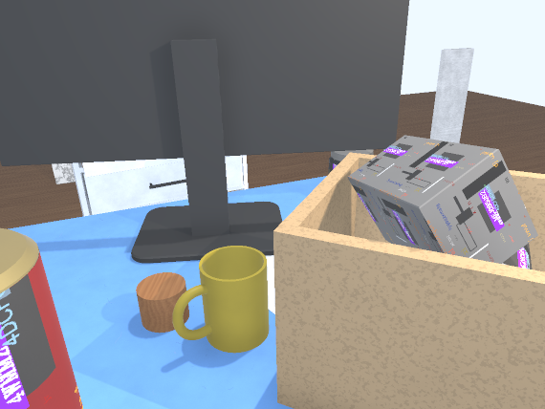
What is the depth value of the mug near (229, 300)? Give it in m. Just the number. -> 0.415
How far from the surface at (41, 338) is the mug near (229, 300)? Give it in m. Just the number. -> 0.228
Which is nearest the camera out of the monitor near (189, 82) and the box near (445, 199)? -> box
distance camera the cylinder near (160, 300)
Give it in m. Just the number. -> 0.455
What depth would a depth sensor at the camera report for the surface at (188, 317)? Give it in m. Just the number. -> 0.494
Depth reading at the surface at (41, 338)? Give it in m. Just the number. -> 0.198
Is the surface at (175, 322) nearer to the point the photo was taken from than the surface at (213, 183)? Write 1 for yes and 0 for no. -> 1
